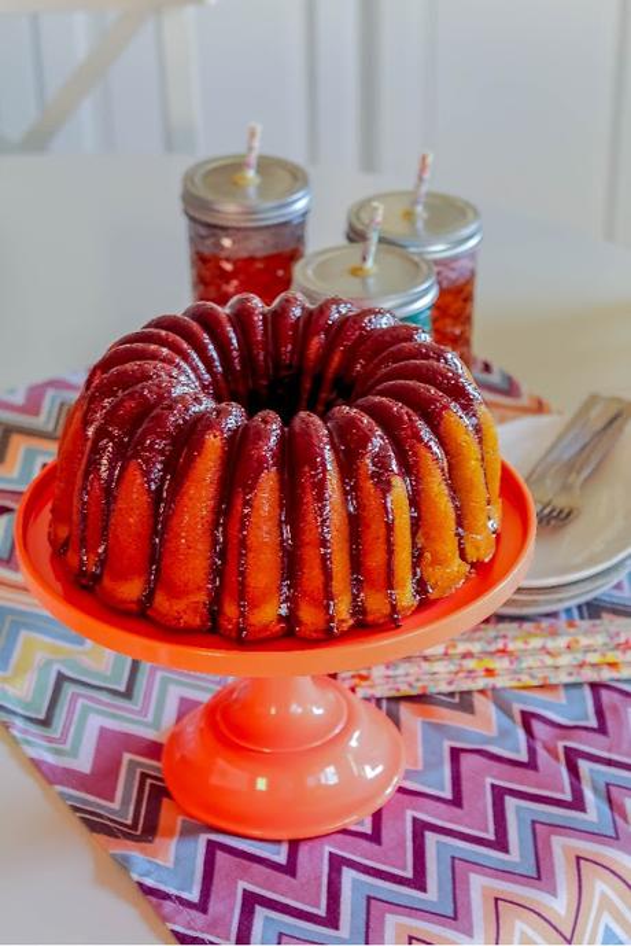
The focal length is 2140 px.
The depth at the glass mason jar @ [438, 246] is one thousand four hundred seventeen millimetres.
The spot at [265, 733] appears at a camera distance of one thousand one hundred forty-five millimetres.
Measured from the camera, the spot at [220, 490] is one thousand thirty-six millimetres away.
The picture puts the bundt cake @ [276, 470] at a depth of one thousand thirty millimetres.
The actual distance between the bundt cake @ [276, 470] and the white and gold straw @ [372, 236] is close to three hundred forty-six millimetres.
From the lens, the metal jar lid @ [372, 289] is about one thousand three hundred nineteen millimetres away.
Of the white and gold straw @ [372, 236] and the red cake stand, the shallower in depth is the red cake stand.
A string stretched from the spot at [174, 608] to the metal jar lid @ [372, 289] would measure three hundred forty-six millimetres.
